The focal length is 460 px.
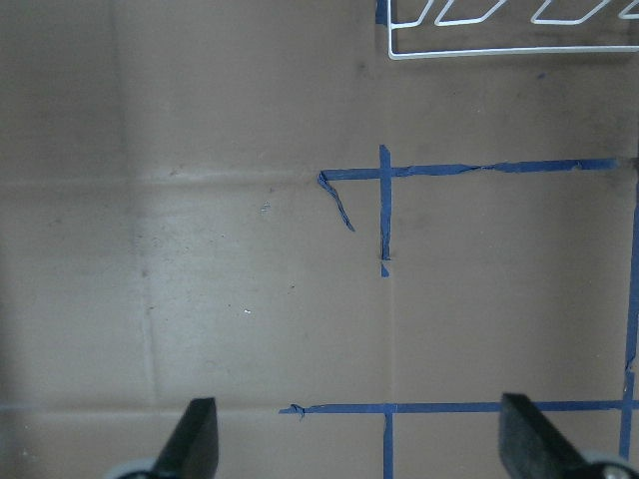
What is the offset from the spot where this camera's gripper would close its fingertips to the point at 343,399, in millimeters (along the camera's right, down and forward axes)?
(11, 108, 321)

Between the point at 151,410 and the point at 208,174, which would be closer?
the point at 208,174

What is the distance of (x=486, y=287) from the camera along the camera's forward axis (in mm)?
458

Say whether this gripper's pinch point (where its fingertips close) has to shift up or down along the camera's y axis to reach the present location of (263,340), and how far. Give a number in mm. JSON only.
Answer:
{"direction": "down", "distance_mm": 46}

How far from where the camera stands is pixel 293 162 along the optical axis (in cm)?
45.0

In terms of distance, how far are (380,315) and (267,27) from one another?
29.8 centimetres

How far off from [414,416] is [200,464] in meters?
0.396

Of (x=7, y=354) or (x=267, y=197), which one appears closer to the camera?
(x=267, y=197)

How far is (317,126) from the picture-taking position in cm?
44.4

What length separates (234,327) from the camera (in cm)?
47.7

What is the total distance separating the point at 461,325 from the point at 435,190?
0.138 meters

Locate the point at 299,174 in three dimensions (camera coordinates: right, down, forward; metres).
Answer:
(-0.022, -0.064, 0.451)

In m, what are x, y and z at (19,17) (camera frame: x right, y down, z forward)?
(-0.291, -0.214, 0.443)

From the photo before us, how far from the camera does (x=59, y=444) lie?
1.660ft

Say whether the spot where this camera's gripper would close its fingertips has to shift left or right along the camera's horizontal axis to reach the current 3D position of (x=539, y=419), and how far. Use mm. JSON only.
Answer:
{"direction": "right", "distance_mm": 48}

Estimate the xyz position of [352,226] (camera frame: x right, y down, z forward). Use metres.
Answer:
(0.031, -0.013, 0.456)

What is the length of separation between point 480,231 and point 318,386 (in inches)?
8.95

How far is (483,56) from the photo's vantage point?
42.7 cm

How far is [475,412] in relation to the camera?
476 millimetres

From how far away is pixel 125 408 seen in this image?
0.496 meters

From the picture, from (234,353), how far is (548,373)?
32.0 cm

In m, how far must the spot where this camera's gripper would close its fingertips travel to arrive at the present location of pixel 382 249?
0.305

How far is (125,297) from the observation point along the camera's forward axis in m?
0.478

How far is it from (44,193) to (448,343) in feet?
1.425

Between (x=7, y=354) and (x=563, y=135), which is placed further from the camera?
(x=7, y=354)
